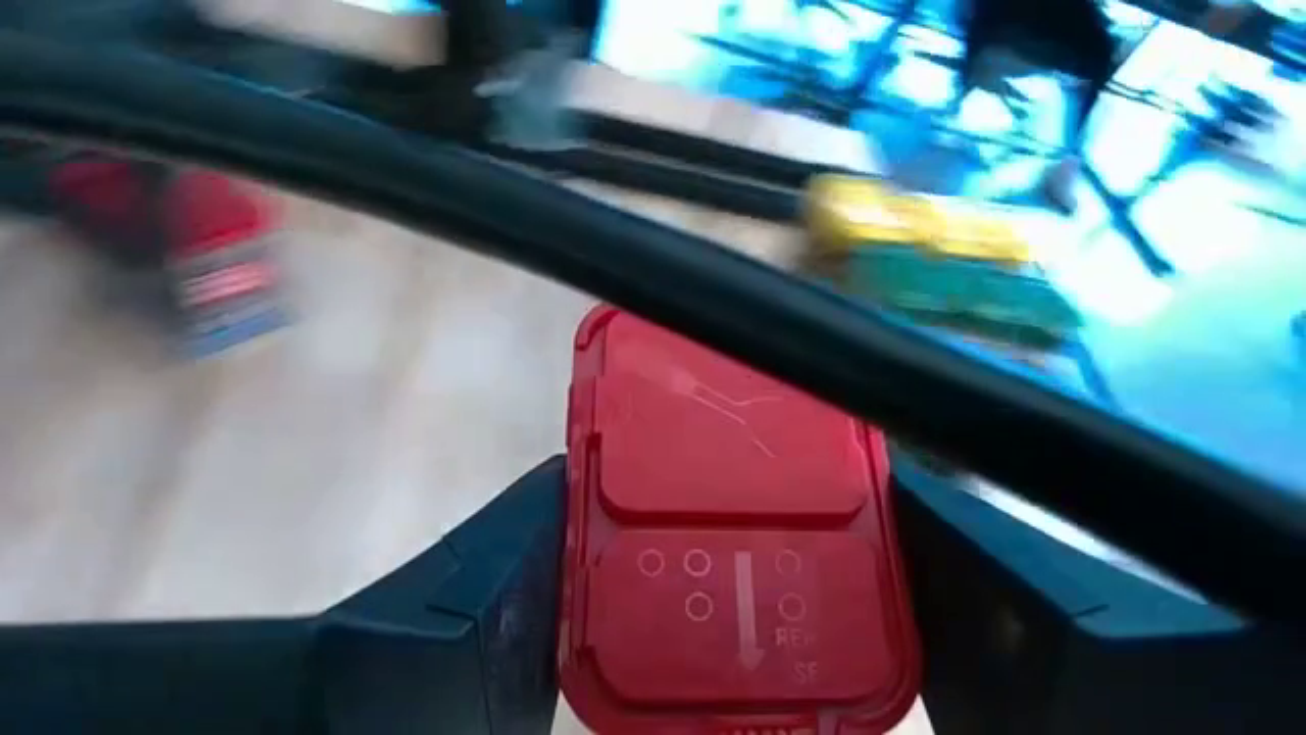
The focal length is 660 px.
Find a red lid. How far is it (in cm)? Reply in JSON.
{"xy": [741, 633], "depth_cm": 7.8}
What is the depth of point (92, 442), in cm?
30.4
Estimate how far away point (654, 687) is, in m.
0.075
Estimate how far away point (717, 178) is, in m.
0.555
